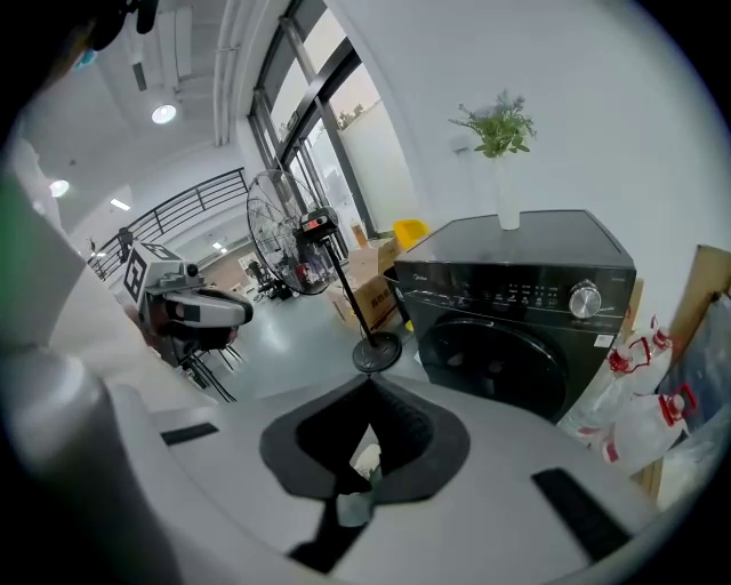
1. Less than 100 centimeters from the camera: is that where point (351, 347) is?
No.
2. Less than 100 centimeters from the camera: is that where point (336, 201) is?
No.
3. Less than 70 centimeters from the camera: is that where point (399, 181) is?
No.
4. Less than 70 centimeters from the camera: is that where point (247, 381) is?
No.
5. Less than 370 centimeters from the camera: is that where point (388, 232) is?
Yes.
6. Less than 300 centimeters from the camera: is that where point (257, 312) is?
No.
